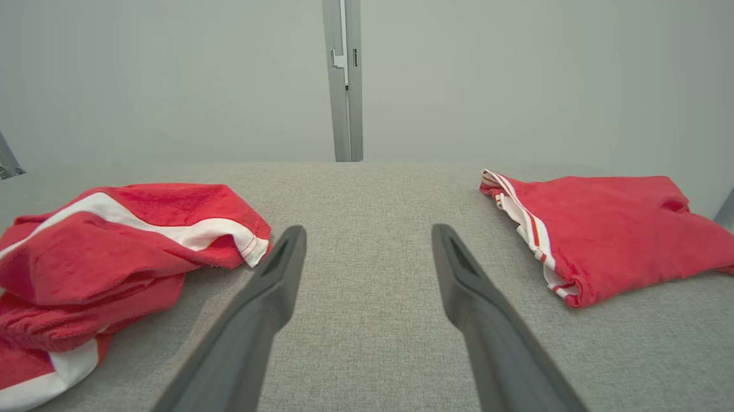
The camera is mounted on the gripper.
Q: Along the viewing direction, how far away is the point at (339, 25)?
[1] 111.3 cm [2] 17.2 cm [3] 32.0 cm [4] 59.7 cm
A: 4
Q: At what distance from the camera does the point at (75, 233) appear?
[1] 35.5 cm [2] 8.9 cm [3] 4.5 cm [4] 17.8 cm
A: 4
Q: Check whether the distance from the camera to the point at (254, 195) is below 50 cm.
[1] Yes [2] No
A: 1
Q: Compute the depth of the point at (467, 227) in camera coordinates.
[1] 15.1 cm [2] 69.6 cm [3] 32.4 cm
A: 3
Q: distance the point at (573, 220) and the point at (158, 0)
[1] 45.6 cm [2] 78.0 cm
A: 2
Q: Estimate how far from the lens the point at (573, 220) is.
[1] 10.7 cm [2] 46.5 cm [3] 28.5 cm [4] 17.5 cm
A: 3
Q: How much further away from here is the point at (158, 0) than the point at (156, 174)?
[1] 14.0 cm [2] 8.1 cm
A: 1
